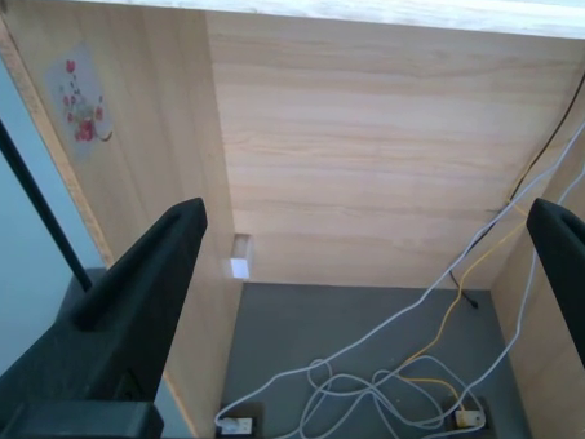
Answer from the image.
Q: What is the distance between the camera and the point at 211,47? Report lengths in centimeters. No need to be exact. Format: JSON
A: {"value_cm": 81}
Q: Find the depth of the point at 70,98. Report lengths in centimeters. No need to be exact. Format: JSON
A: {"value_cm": 31}
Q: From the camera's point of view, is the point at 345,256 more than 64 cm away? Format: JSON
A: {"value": true}
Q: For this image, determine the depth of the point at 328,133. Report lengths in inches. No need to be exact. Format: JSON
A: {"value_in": 36}
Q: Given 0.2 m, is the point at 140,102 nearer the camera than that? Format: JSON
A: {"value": false}
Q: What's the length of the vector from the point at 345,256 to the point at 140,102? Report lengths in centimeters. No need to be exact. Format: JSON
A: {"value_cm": 82}
